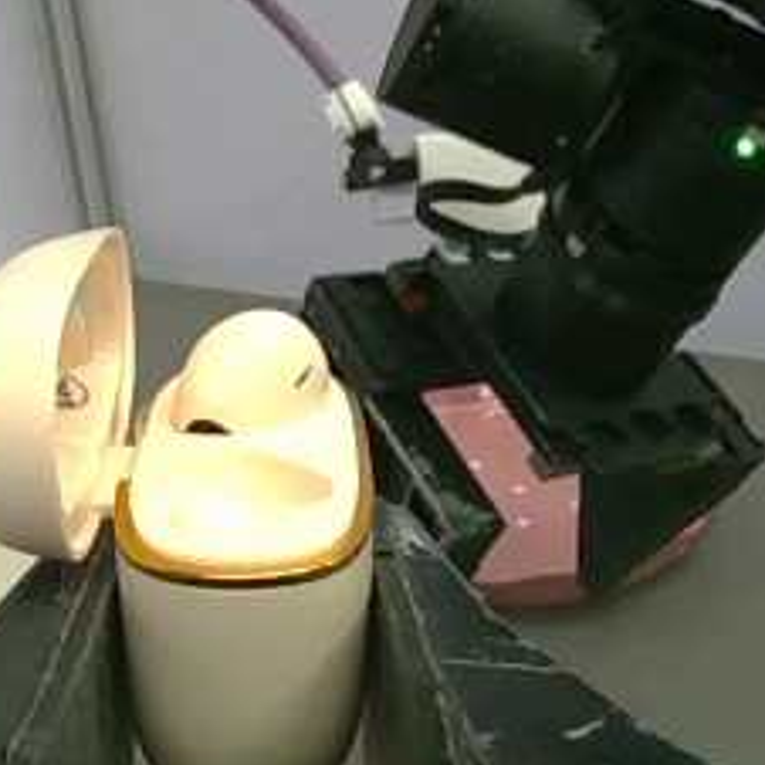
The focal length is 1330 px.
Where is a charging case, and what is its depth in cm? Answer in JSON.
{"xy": [242, 533], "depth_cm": 11.0}
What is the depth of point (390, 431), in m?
0.399
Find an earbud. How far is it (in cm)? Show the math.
Location: (258, 374)
Opposite edges: (184, 370), (326, 370)
Apparent span = 326 - 184 = 142 px
Physical span ≈ 1.4 cm
Distance = focal length × physical span / apparent span = 1330 × 1.4 / 142 = 13.1 cm
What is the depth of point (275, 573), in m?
0.105
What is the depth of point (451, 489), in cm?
39.4
